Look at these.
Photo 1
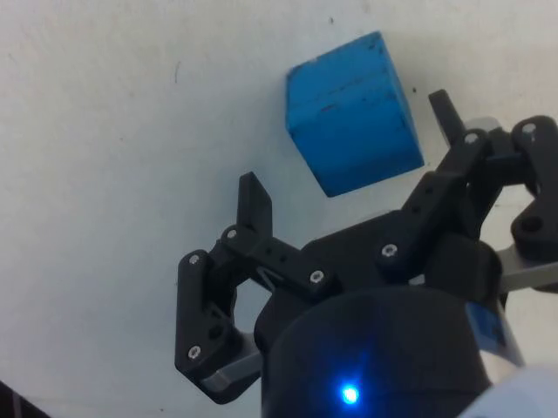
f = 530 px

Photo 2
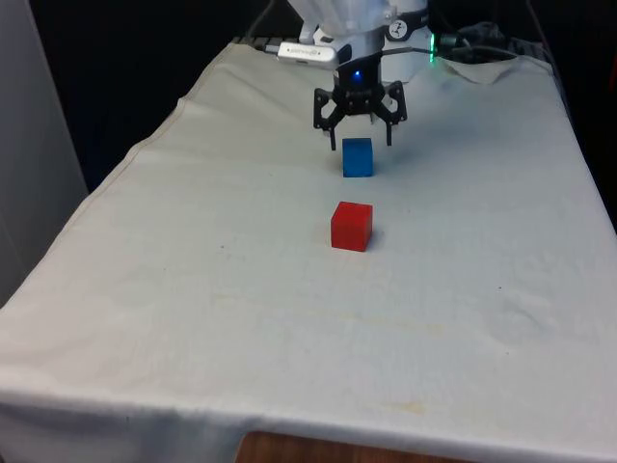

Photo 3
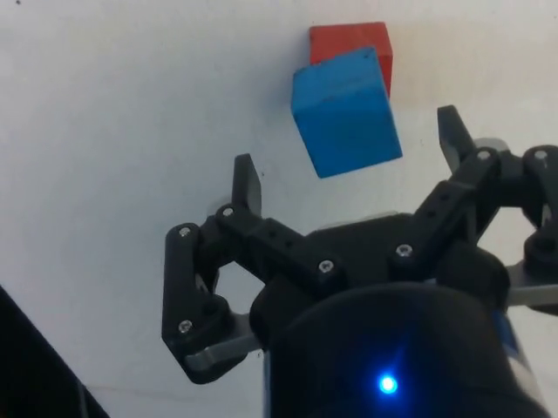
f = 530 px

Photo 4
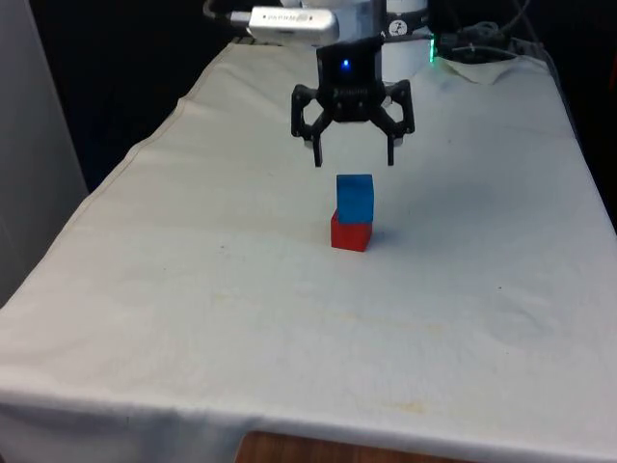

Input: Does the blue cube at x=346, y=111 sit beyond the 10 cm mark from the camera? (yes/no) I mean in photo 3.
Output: yes
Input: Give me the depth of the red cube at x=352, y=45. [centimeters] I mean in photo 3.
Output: Maybe 32.2 cm.
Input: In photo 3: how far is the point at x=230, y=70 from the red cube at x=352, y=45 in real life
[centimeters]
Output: About 9.3 cm, straight-line.
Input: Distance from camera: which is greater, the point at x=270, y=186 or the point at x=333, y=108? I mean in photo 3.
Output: It would be the point at x=270, y=186.
